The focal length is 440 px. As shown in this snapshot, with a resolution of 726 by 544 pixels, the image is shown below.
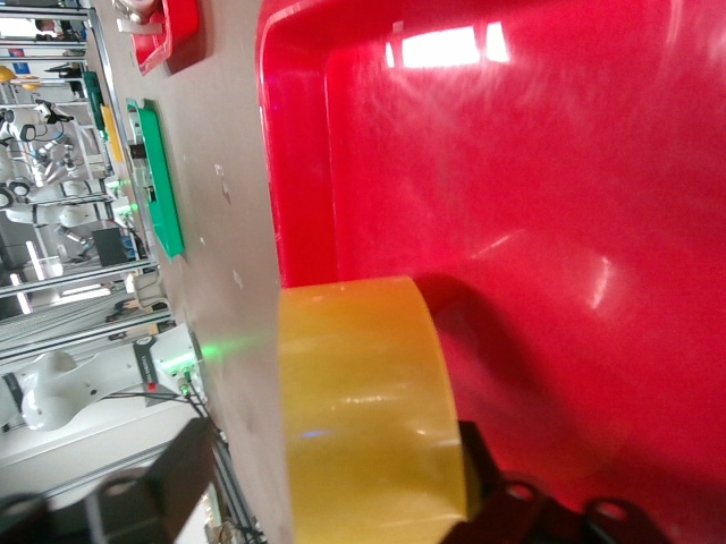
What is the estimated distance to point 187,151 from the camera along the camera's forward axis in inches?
24.64

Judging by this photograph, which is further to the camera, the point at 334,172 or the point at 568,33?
the point at 334,172

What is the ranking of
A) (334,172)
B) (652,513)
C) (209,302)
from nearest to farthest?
(652,513)
(334,172)
(209,302)

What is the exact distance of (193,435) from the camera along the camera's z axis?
0.14 meters

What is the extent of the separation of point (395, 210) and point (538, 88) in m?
0.09

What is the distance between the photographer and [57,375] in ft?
3.34

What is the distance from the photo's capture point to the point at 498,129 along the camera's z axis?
5.46 inches

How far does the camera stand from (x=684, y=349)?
0.348 ft

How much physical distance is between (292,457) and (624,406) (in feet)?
0.31

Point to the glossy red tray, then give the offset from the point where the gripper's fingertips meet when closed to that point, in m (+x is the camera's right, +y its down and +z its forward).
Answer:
(545, 226), offset (0.065, -0.074, -0.032)

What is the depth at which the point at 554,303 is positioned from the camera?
0.14 meters

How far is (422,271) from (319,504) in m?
0.10

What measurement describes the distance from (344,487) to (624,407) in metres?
0.08

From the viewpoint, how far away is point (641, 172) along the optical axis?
4.11 inches

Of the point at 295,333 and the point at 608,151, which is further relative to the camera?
the point at 295,333

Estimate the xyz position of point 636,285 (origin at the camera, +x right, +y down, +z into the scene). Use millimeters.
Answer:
(70, 3, 112)

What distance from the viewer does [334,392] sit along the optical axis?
5.08 inches

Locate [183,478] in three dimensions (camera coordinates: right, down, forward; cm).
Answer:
(-5.2, 5.9, 12.4)
